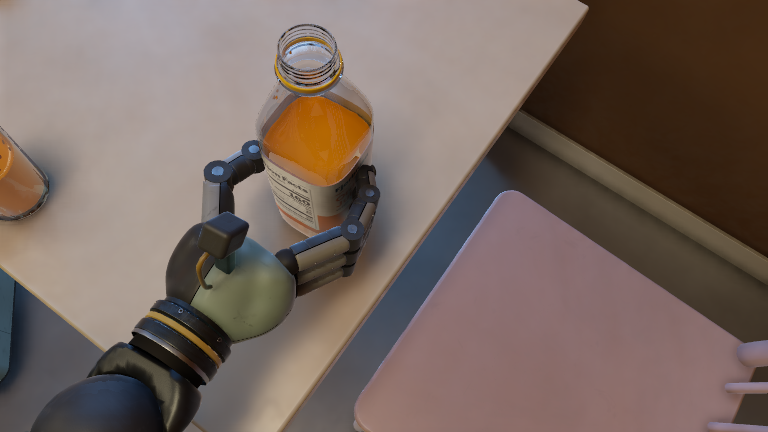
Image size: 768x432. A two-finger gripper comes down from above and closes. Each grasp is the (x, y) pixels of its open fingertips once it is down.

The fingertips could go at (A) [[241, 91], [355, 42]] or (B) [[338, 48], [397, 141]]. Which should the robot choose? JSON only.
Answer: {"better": "A", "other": "slips"}

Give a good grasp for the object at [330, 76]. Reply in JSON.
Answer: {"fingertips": [[259, 79], [359, 70]]}

